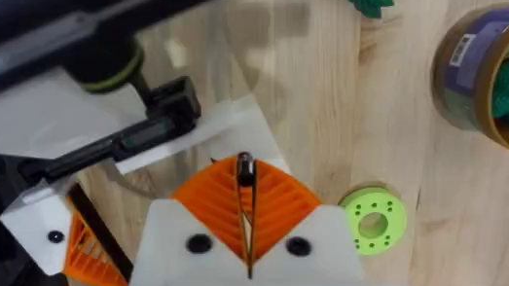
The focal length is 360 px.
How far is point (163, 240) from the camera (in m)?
0.137
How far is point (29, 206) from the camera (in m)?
0.219
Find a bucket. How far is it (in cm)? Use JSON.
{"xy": [475, 45], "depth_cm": 32.6}
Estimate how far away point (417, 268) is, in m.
0.487
